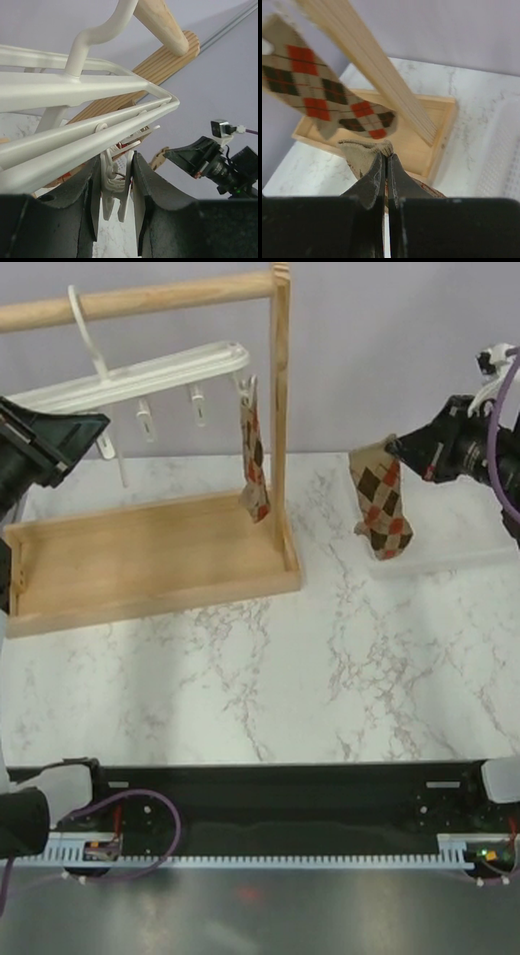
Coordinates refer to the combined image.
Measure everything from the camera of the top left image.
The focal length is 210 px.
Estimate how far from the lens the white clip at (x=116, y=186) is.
13.8 cm
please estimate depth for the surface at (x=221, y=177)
51.1 cm
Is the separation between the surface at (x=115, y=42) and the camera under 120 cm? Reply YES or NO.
YES
